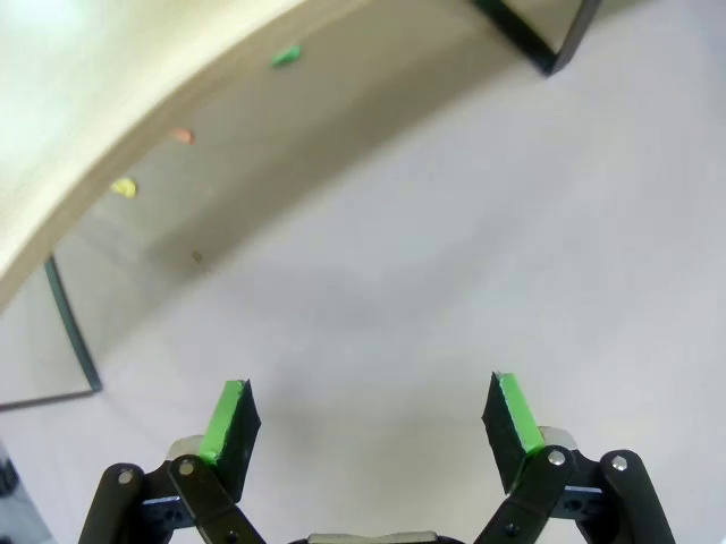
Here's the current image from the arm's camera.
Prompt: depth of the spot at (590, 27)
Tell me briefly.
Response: The depth is 0.230 m.

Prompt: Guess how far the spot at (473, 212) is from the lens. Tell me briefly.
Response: It's roughly 0.230 m from the lens.

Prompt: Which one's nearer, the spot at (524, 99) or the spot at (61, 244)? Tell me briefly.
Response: The spot at (524, 99), it seems.

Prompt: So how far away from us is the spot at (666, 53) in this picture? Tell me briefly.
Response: About 0.222 m.

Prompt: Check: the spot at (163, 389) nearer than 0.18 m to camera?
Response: no

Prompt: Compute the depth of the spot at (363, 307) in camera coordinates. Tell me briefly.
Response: It's roughly 0.234 m from the lens.

